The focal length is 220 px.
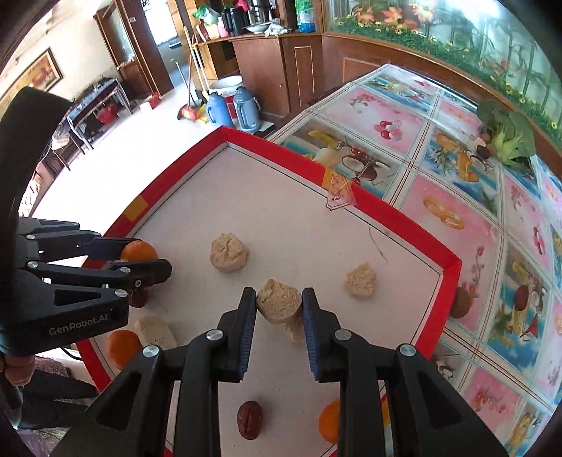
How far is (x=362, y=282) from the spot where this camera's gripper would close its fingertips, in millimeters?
53

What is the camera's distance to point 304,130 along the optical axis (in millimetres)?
222

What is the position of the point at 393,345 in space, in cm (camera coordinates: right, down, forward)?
(7.7, 7.3, 11.8)

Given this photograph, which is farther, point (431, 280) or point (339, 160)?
point (339, 160)

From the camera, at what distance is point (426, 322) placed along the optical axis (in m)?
0.118

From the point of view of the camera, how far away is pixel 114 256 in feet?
0.435

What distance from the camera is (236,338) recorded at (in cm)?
7.6

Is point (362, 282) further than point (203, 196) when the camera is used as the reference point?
No

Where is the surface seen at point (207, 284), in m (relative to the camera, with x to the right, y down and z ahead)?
(-0.052, 0.034, 0.149)

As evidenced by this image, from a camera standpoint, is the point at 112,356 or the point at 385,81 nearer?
the point at 112,356

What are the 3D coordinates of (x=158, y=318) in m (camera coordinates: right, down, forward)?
(-0.083, 0.056, 0.125)

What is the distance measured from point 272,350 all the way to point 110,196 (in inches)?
75.22

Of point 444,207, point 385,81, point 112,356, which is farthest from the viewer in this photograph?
point 385,81

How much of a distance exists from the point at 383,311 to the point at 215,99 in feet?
4.995

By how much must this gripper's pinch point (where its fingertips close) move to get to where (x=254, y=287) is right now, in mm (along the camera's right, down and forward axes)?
(-18, -2, 17)

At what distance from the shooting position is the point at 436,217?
16.4cm

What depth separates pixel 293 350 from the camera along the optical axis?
0.125m

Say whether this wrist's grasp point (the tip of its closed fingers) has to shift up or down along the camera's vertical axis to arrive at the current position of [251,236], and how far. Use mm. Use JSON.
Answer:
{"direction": "up", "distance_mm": 37}

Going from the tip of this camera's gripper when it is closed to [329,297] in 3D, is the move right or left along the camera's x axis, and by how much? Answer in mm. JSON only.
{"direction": "right", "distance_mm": 33}

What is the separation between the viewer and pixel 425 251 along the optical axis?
0.137m

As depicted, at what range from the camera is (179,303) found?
143mm

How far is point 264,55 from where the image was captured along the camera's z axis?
94.9 centimetres

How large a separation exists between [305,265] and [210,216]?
8.9 centimetres

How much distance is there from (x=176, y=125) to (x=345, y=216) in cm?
213.5

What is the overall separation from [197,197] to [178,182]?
0.099 feet

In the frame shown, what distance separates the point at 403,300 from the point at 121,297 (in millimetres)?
172

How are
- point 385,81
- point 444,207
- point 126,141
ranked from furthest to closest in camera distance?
1. point 126,141
2. point 385,81
3. point 444,207
